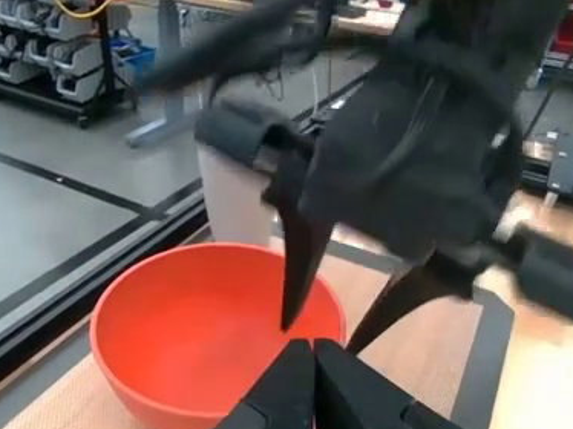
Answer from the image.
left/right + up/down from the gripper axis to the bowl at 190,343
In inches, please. 2.6 in left, then 4.2 in down
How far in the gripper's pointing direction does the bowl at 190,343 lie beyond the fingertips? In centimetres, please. 21.7 cm
